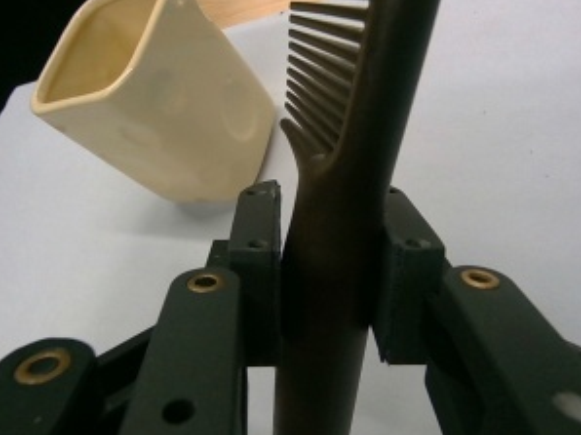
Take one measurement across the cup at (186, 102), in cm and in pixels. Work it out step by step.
Real size ~ 13.0 cm
Edge pixels: (69, 26), (264, 152)
Apparent size = sqrt((264 - 69)**2 + (152 - 26)**2) = 232 px
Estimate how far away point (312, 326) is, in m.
0.087
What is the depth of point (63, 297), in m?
0.316
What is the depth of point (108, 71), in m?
0.256
